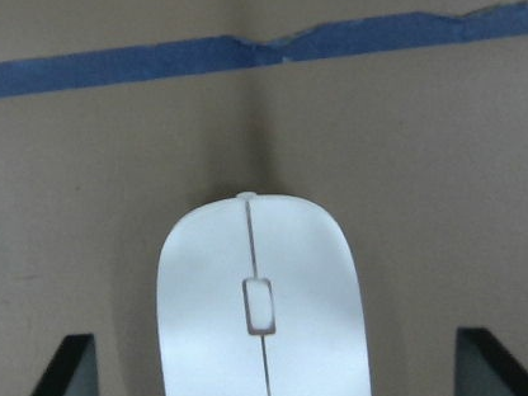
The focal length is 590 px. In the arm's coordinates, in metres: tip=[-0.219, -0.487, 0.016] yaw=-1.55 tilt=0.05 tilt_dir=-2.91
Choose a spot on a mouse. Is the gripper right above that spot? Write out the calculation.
Mouse: at (264, 321)
Spot straight below the gripper: (271, 342)
Gap right in the picture: about -0.002 m
Gap up in the picture: about 0.006 m
Picture right, in the arm's axes = (cos(yaw), sin(yaw)) = (cos(-1.55), sin(-1.55)) = (0.021, -1.000)
Picture up, in the arm's axes = (-sin(yaw), cos(yaw)) = (1.000, 0.021)
Move = gap right * picture right + gap up * picture up = -0.002 * (0.021, -1.000) + 0.006 * (1.000, 0.021) = (0.006, 0.002) m
New position = tip + move = (-0.219, -0.487) + (0.006, 0.002) = (-0.213, -0.485) m
Length of the move = sqrt(0.006^2 + 0.002^2) = 0.006 m
Lined up (within 0.02 m)? 0.006 < 0.02, so yes
